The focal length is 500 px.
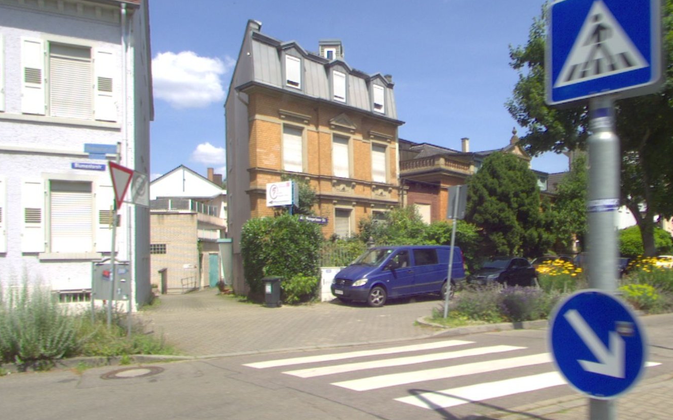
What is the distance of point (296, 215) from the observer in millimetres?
19375

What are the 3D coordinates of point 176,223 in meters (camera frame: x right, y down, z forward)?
(-11.92, 1.08, 38.71)

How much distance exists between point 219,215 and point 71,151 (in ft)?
138

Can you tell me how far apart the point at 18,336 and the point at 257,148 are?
1353 cm

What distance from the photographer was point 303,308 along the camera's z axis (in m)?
15.0

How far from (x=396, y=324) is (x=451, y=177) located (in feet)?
59.3

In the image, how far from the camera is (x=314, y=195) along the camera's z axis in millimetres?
19575

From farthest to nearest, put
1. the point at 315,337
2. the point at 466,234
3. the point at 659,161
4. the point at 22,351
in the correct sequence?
the point at 466,234, the point at 659,161, the point at 315,337, the point at 22,351

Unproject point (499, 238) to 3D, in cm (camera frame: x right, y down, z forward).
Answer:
(855, 141, 2550)

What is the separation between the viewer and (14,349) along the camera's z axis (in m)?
7.42

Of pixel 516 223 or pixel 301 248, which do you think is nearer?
pixel 301 248

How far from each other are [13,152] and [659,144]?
18.9 m

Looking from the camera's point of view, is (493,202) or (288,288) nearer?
(288,288)

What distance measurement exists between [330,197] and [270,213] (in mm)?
3108

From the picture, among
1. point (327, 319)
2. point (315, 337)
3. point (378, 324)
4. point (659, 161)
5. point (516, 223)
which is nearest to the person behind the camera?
point (315, 337)

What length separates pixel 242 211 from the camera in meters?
24.1

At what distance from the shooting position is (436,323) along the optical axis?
1066 cm

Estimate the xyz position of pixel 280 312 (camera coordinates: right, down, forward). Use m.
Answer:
(-1.53, 2.76, 13.88)

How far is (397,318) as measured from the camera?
12.6m

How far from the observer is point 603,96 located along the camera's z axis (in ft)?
8.89

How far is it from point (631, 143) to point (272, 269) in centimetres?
1262

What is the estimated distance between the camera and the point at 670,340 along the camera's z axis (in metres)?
8.43

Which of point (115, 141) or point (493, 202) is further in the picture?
point (493, 202)
